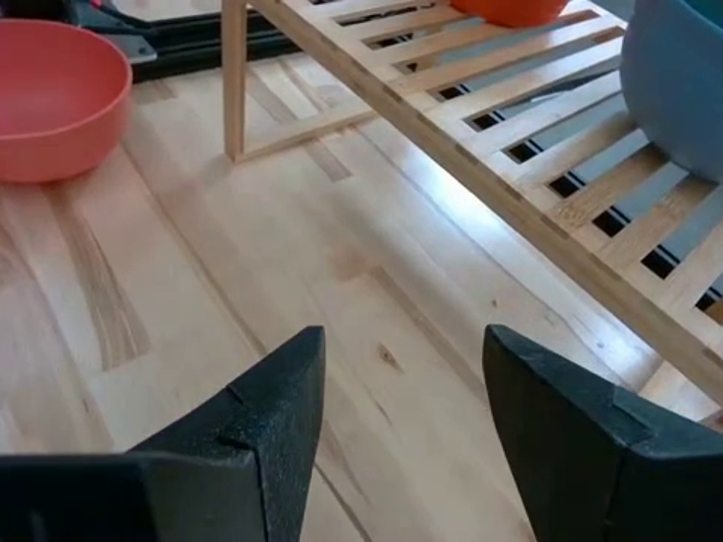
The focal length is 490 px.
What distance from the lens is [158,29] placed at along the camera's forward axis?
51.1 centimetres

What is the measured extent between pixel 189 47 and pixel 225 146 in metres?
0.152

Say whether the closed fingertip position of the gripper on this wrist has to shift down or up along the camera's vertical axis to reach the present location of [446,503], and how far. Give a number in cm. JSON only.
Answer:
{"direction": "down", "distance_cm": 12.1}

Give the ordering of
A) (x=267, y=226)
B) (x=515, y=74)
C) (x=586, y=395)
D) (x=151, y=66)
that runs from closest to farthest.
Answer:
1. (x=586, y=395)
2. (x=515, y=74)
3. (x=267, y=226)
4. (x=151, y=66)

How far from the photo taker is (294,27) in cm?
29.5

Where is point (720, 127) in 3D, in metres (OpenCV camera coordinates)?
(0.156, -0.062, 0.208)

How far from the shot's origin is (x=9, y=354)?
0.299m

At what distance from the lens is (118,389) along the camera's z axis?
29.8 centimetres

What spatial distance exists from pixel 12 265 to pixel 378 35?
28.7 centimetres

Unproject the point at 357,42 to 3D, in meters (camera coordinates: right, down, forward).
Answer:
(-0.002, -0.129, 0.275)

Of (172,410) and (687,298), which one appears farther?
(172,410)

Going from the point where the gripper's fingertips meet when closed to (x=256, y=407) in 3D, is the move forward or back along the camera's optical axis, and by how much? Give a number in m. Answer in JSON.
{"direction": "back", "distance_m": 0.041}

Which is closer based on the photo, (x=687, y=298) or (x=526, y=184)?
(x=687, y=298)

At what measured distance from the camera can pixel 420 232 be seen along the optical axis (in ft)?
1.407

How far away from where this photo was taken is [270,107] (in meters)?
0.499

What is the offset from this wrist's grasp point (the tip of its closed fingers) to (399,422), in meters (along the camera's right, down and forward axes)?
(0.013, 0.080, 0.210)

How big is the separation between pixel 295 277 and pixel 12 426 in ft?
0.638

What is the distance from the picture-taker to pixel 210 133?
1.504ft

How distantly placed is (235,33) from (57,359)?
0.833ft

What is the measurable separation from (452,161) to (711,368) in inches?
5.50

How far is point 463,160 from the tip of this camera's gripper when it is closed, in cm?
15.0

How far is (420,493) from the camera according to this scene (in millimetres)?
294

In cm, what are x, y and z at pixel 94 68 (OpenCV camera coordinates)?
(-22.2, -16.9, 40.7)

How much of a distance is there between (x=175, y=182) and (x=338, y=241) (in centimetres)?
14.5

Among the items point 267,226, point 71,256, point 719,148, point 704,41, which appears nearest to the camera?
point 704,41

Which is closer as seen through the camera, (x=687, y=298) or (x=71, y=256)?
(x=687, y=298)

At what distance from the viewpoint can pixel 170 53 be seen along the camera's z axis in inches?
19.49
